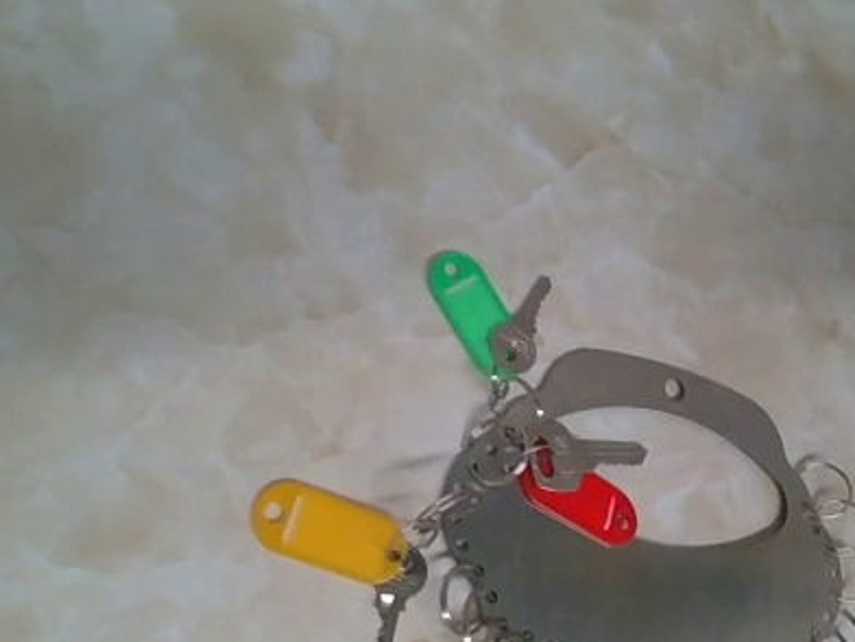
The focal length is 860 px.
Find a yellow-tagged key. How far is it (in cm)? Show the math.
Pixel: (310, 525)
Opposite edges: (253, 505), (404, 556)
Span in the image = sqrt((404 - 253)^2 + (556 - 505)^2) = 159 px
Real span ≈ 4.9 cm
Depth = focal length * real span / span in the image = 860 * 4.9 / 159 = 26.5 cm
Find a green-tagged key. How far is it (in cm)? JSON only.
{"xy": [496, 335], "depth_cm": 30.2}
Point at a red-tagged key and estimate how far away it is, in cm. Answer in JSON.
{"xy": [598, 509], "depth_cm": 30.4}
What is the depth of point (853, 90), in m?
0.420
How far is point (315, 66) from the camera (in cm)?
29.7
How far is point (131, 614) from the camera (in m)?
0.238
